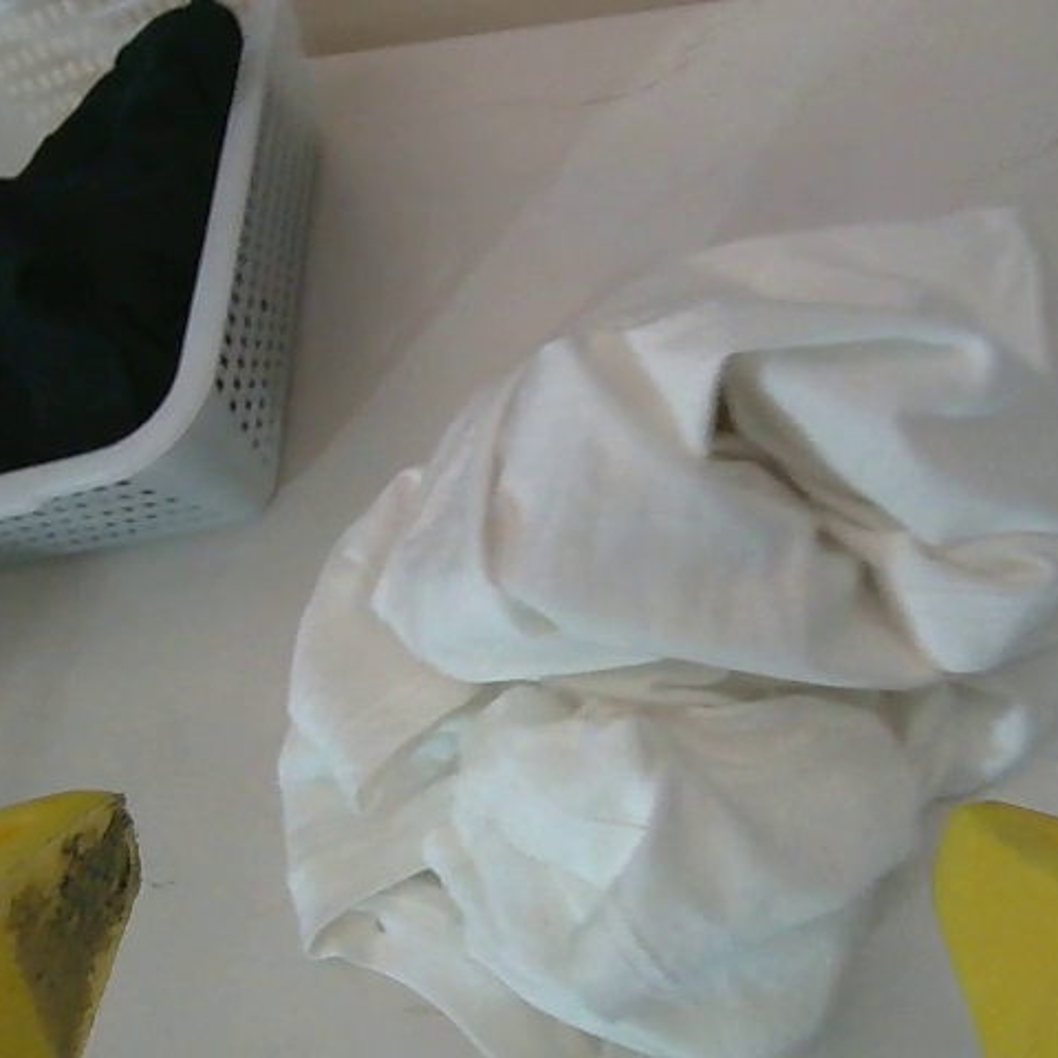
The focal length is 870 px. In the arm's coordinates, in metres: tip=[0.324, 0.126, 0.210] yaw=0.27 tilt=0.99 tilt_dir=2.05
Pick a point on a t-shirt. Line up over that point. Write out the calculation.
T-shirt: pixel (706, 660)
Where the gripper would land: (685, 917)
Gap right in the picture: about 0.011 m
Gap up in the picture: about 0.057 m
Picture right, in the arm's axes = (cos(yaw), sin(yaw)) = (cos(0.27), sin(0.27)) = (0.964, 0.267)
Picture up, in the arm's axes = (-sin(yaw), cos(yaw)) = (-0.267, 0.964)
Move = gap right * picture right + gap up * picture up = 0.011 * (0.964, 0.267) + 0.057 * (-0.267, 0.964) = (-0.005, 0.058) m
Target = tip + move = (0.324, 0.126) + (-0.005, 0.058) = (0.319, 0.184) m
Length of the move = sqrt((-0.005)^2 + 0.058^2) = 0.058 m
Lined up before moving (within 0.02 m)? 0.058 >= 0.02, so no
